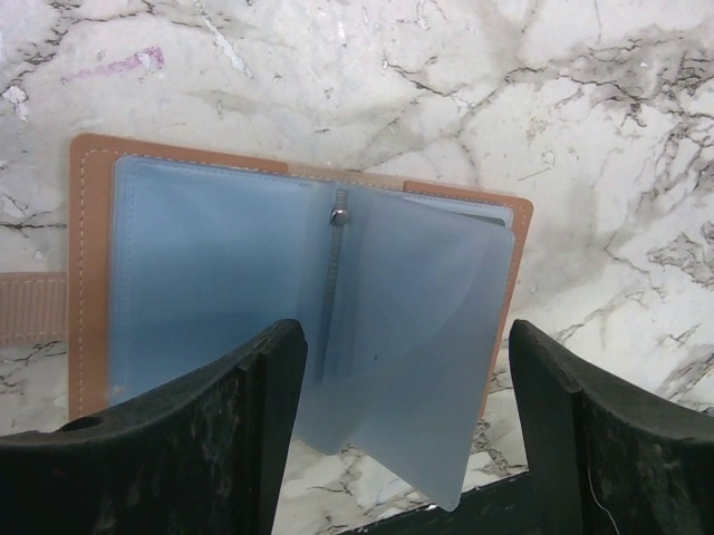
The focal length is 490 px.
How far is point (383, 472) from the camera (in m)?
0.216
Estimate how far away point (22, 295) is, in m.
0.139
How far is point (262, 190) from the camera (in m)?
0.147
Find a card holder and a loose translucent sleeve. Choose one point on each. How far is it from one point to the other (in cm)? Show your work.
Card holder: at (214, 262), depth ≈ 15.1 cm
Loose translucent sleeve: at (438, 336), depth ≈ 15.0 cm
Gap in the image plane ≈ 7.4 cm
Depth gap = 15.1 − 15.0 = 0.1 cm
Distance = √(gap in the image plane² + depth gap²) = √(7.4² + 0.1²) = 7.4 cm
